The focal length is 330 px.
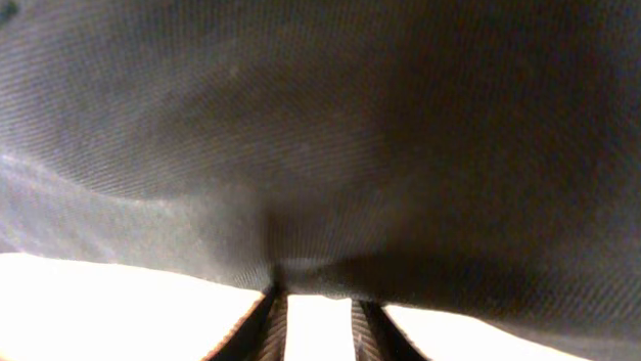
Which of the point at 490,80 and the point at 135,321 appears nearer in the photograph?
the point at 490,80

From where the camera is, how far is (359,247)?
86 mm

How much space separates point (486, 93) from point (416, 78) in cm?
1.4

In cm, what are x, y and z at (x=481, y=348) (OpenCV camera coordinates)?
(5.5, 5.8, 11.4)

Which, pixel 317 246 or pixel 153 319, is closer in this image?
pixel 317 246

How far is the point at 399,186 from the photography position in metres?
0.076

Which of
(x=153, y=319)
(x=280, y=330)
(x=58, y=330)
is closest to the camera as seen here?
(x=280, y=330)

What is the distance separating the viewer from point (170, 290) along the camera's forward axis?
14.7 centimetres

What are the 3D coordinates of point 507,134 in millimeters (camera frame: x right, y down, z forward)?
(38, -9, 68)

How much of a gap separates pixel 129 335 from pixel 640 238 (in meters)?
0.226

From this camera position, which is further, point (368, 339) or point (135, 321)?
point (135, 321)

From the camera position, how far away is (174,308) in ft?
0.511

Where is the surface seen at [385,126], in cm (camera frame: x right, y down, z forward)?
(1.4, -1.2, 7.1)

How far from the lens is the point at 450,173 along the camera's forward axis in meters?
0.072

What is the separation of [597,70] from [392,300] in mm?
68

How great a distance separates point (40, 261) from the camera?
0.167m

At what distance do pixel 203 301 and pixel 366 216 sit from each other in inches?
3.91

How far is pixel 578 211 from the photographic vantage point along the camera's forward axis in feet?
0.226

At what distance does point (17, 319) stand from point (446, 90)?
0.298m

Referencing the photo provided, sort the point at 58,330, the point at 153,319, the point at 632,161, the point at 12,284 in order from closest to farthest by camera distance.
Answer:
the point at 632,161
the point at 153,319
the point at 12,284
the point at 58,330

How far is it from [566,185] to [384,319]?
47 millimetres

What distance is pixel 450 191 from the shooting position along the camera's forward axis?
0.073 metres

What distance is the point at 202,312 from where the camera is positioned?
0.495 feet
